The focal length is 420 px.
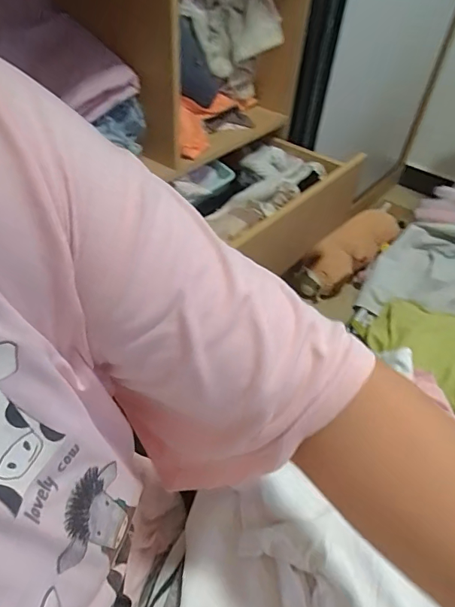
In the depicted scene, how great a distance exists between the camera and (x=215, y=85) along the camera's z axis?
106.8 cm

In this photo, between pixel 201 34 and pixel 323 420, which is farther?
pixel 201 34

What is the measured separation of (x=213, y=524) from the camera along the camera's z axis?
390 millimetres

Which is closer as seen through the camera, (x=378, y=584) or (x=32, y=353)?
(x=32, y=353)

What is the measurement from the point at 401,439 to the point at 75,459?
0.599ft

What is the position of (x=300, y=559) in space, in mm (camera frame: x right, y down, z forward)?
(66, 235, 362)

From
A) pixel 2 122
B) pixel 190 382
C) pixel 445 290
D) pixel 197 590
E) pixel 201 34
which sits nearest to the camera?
pixel 2 122

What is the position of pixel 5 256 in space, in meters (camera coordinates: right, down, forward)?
(-0.091, -0.018, 0.173)

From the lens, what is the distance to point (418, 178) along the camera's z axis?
2074 mm

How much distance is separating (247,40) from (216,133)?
0.23 m

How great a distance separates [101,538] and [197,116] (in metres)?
1.03

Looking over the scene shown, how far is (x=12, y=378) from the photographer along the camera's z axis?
0.586 ft

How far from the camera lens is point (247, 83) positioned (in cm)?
116.6

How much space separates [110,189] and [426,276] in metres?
0.61

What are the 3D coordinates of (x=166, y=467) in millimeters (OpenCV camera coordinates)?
(-49, 132, 323)

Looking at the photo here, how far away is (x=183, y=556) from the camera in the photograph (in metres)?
0.37

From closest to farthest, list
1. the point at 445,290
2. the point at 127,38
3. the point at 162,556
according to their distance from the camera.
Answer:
the point at 162,556 < the point at 445,290 < the point at 127,38

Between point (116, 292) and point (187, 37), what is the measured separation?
1.00 metres

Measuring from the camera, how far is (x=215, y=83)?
106.9 cm

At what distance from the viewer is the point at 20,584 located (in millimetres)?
182

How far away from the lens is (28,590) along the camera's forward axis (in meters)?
0.18

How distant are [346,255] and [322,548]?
1.16 metres

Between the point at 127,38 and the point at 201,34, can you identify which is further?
the point at 201,34
